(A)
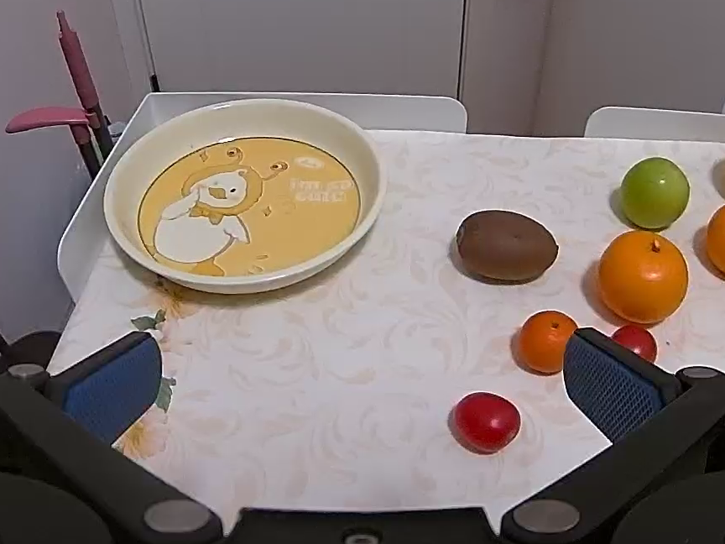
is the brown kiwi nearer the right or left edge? Right.
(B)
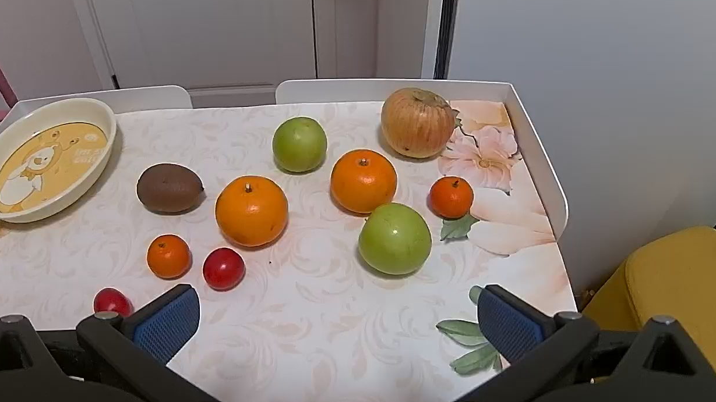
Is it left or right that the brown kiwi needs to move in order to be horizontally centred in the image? Right.
